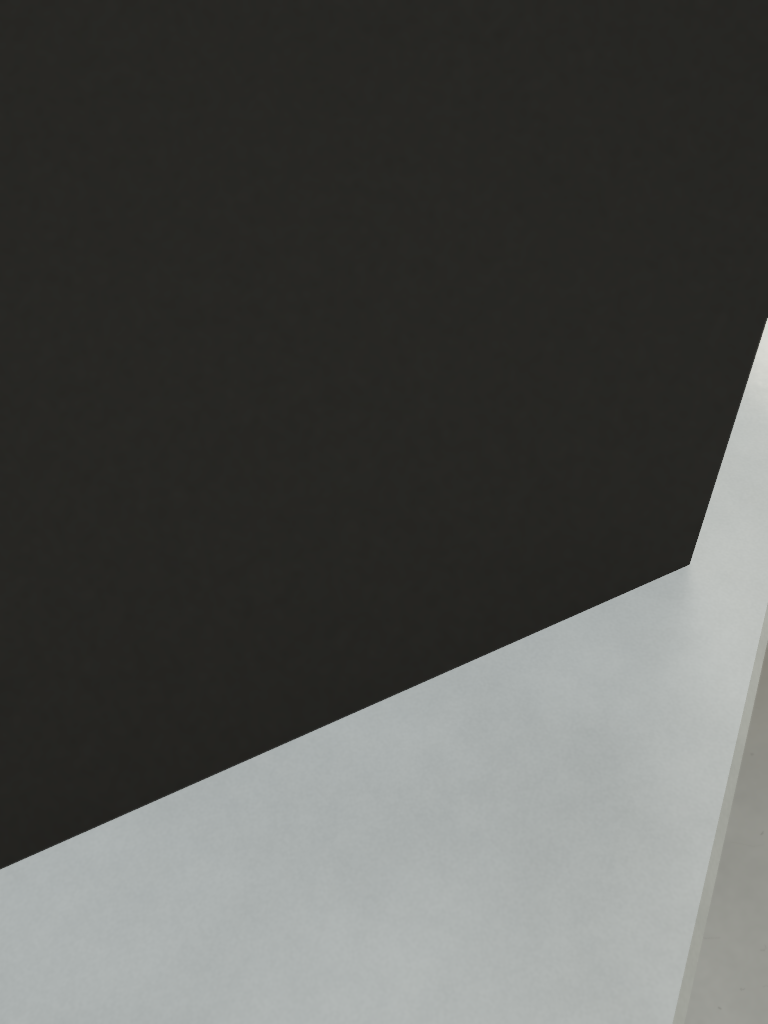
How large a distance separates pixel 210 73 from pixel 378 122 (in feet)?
0.07

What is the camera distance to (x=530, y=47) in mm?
119

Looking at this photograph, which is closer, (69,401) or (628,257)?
(69,401)

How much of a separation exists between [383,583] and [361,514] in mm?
20

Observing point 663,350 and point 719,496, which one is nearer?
point 663,350

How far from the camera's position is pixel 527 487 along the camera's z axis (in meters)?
0.18

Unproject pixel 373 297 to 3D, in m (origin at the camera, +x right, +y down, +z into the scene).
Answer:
(-0.001, -0.030, 0.131)

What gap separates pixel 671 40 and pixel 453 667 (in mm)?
126

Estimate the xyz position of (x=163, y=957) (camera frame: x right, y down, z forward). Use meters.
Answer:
(-0.038, 0.076, 0.159)

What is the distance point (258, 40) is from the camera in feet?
0.34

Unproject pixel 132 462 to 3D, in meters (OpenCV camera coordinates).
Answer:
(-0.035, -0.007, 0.129)

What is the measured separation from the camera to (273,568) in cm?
15.6

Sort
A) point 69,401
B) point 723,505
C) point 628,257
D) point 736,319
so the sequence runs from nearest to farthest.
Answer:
point 69,401
point 628,257
point 736,319
point 723,505

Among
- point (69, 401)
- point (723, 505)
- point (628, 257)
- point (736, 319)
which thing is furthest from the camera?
point (723, 505)

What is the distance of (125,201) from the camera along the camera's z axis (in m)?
0.11

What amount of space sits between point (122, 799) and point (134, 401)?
0.287 ft

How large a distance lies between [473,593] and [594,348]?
0.06 metres

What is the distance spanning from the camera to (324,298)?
0.13 meters

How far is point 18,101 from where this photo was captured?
0.311 ft

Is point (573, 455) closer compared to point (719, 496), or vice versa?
point (573, 455)

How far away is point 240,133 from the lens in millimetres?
108

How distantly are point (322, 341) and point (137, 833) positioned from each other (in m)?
0.10

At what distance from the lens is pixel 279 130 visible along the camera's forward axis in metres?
0.11
